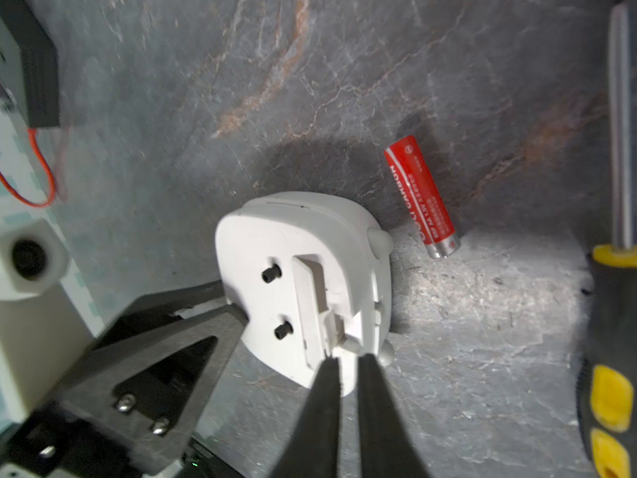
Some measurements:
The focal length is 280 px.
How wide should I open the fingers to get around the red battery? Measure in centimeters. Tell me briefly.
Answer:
Approximately 1.3 cm.
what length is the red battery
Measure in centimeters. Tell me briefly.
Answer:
It measures roughly 4.7 cm.
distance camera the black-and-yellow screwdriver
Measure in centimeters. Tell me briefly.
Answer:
8.6 cm, roughly.
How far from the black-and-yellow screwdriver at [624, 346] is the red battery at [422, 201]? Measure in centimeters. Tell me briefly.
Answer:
It's about 7.5 cm.
